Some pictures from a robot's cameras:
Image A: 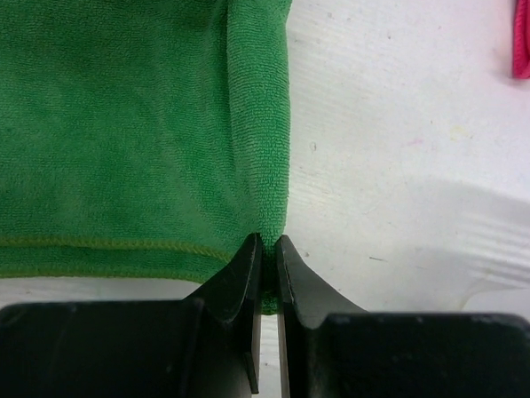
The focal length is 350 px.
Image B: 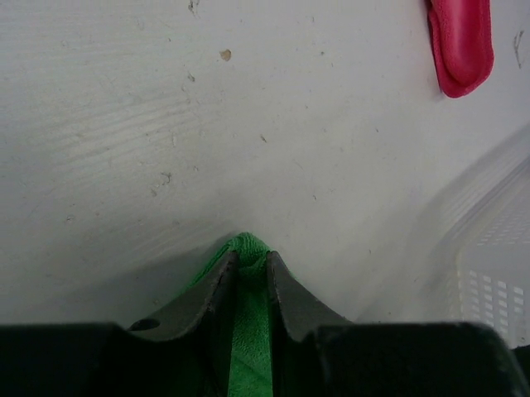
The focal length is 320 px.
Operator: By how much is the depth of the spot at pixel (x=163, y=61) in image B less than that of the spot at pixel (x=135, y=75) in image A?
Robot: 3.7cm.
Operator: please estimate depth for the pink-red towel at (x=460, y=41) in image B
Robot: Around 27.8cm.
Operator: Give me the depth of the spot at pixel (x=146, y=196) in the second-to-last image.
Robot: Around 18.1cm.
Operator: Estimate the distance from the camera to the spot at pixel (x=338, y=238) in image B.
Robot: Around 22.7cm.
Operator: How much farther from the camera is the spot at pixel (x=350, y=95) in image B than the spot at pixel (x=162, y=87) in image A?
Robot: 4.0cm.
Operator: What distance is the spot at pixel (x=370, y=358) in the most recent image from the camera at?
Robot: Around 3.2cm.
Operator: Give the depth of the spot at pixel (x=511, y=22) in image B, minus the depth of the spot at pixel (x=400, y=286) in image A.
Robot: 16.8cm.
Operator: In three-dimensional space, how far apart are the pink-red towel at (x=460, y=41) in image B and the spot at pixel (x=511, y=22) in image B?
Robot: Around 19.8cm.
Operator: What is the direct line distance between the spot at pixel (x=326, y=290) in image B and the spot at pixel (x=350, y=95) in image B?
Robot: Around 13.6cm.
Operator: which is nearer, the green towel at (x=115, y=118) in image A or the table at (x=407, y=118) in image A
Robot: The green towel.
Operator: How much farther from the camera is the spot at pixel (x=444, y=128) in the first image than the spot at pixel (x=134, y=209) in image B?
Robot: 9.9cm.
